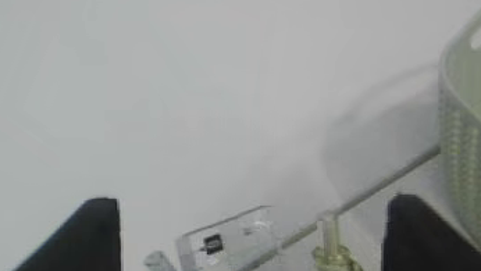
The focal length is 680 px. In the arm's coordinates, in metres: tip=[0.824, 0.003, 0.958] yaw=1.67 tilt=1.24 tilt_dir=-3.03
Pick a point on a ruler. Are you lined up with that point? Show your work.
Ruler: pixel (234, 252)
Spot straight below the gripper: below the picture
Offset right in the picture: about -0.006 m
Offset up in the picture: about 0.040 m
Picture right, in the arm's axes = (cos(yaw), sin(yaw)) = (cos(1.67), sin(1.67)) = (-0.099, 0.995)
Picture up, in the arm's axes = (-sin(yaw), cos(yaw)) = (-0.995, -0.099)
Move = offset right * picture right + offset up * picture up = -0.006 * (-0.099, 0.995) + 0.040 * (-0.995, -0.099) = (-0.039, -0.010) m
New position = tip + move = (0.824, 0.003) + (-0.039, -0.010) = (0.785, -0.007) m
Length of the move = sqrt((-0.039)^2 + (-0.010)^2) = 0.040 m
Lined up (within 0.02 m)? 0.040 >= 0.02, so no
